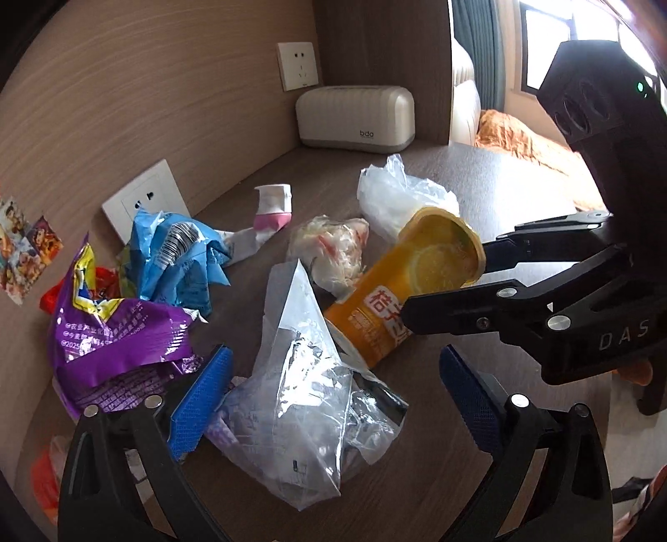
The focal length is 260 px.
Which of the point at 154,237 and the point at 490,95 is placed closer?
the point at 154,237

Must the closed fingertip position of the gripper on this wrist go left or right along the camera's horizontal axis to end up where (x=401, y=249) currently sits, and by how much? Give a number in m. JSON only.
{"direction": "right", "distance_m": 0.034}

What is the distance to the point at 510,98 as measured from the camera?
1.375 meters

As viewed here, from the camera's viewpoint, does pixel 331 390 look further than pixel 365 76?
No

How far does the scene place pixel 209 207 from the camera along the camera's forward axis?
279 mm

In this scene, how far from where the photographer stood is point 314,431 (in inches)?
2.87

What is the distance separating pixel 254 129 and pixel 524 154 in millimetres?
1382

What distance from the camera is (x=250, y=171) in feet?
1.055

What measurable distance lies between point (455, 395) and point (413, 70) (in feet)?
1.384

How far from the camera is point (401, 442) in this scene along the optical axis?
10.2 centimetres

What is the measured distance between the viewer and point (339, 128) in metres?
0.319

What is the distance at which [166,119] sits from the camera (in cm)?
18.6

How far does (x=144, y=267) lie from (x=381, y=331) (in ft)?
0.446

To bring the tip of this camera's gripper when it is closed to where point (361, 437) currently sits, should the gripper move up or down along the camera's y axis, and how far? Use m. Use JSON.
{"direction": "down", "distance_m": 0.026}

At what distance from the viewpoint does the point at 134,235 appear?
10.9 centimetres

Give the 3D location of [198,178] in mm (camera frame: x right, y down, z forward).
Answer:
(-160, -118, 255)

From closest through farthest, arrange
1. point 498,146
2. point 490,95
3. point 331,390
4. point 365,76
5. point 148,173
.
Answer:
point 331,390, point 148,173, point 365,76, point 498,146, point 490,95

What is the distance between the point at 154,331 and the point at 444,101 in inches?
17.31

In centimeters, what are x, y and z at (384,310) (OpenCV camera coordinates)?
(2.4, 1.6, 12.1)

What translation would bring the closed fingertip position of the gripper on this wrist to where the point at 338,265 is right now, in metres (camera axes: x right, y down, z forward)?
(0.003, -0.042, 0.008)

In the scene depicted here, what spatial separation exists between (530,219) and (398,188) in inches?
6.48

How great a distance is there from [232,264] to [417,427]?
0.585 ft

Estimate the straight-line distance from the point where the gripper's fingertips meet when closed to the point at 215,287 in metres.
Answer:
0.112

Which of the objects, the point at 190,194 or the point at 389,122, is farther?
the point at 389,122

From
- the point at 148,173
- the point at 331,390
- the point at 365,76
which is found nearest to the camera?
the point at 331,390

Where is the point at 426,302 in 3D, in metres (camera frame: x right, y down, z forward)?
(0.038, 0.010, 0.100)

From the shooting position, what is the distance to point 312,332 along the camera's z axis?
102 millimetres
